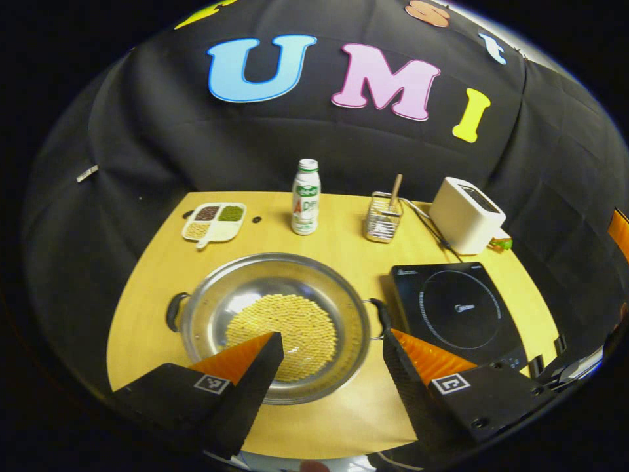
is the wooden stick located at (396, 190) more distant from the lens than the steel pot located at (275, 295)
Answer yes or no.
Yes
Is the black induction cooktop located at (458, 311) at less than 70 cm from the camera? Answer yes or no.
Yes
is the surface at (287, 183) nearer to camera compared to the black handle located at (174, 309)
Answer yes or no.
No
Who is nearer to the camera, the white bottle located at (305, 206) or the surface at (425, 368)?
The surface at (425, 368)
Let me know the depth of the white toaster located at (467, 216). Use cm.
43.6 cm
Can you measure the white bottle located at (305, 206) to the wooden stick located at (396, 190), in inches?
9.8 in
